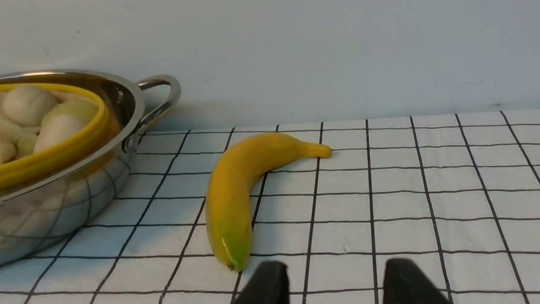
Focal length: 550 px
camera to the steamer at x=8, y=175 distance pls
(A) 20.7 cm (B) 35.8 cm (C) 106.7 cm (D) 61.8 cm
(B) 35.8 cm
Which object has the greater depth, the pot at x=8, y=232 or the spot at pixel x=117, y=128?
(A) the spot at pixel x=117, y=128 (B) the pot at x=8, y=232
(A) the spot at pixel x=117, y=128
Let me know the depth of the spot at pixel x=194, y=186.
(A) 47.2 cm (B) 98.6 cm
(A) 47.2 cm
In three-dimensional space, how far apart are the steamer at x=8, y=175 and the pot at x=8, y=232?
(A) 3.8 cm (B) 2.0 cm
(A) 3.8 cm
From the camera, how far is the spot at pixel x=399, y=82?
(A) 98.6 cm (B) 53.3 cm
(B) 53.3 cm
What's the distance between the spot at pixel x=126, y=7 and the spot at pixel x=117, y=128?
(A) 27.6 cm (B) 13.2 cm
(B) 13.2 cm
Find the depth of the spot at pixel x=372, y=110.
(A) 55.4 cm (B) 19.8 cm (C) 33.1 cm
(A) 55.4 cm
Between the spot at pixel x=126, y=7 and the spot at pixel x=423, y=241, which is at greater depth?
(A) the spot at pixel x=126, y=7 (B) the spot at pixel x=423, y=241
(A) the spot at pixel x=126, y=7
